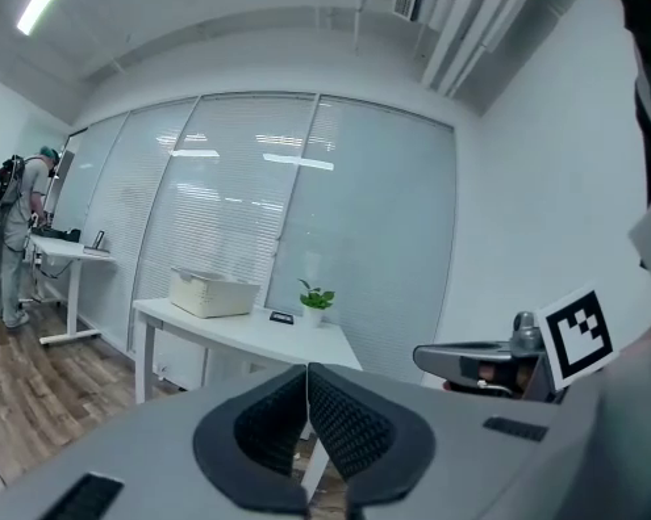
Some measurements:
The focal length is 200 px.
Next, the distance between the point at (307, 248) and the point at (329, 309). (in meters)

0.39 meters

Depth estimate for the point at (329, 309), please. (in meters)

1.15 meters

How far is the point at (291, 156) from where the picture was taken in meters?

1.28 meters

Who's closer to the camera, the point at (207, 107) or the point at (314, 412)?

the point at (314, 412)

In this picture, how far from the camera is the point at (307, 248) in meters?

1.20 meters

